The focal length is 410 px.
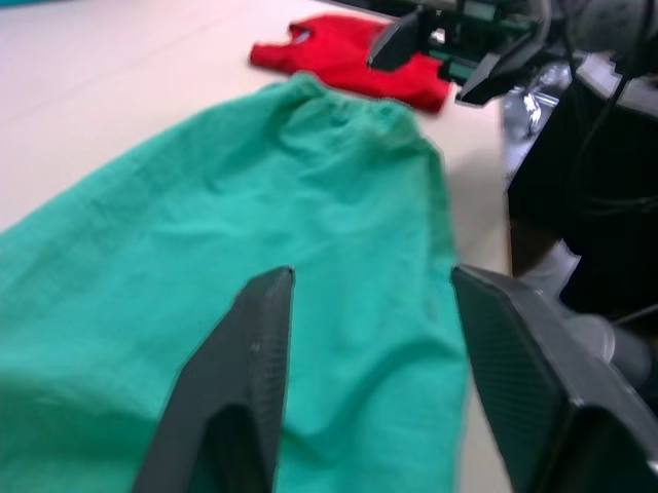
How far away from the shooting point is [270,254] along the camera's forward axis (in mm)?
237

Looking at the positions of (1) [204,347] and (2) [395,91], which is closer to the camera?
(1) [204,347]

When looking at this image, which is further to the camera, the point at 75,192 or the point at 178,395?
the point at 75,192

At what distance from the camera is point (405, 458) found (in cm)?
15.3

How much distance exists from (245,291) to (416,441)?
0.380 feet

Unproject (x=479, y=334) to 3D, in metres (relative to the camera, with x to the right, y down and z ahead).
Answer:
(0.032, 0.019, 0.084)

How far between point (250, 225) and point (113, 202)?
0.254ft

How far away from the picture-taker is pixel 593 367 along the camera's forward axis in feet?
0.198

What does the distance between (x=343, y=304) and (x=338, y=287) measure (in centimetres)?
1.4

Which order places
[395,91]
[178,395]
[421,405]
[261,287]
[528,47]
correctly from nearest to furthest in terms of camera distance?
1. [178,395]
2. [261,287]
3. [421,405]
4. [528,47]
5. [395,91]

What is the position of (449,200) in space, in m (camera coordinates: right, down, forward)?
(0.100, -0.037, 0.333)

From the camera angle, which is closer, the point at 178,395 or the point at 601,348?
the point at 178,395

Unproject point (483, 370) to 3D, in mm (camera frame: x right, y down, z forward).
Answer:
(32, 25, 82)

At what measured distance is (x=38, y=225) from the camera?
19.5cm

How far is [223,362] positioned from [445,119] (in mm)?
443

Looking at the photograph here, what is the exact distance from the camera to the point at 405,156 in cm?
32.8

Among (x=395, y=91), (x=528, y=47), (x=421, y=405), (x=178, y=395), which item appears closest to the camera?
(x=178, y=395)

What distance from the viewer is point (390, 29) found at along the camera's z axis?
0.261 meters

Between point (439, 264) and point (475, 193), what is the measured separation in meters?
0.123

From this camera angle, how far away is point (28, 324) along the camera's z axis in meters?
0.167

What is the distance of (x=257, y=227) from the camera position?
0.252 metres

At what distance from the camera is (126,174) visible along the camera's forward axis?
23.5 cm

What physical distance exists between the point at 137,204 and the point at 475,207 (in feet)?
0.827
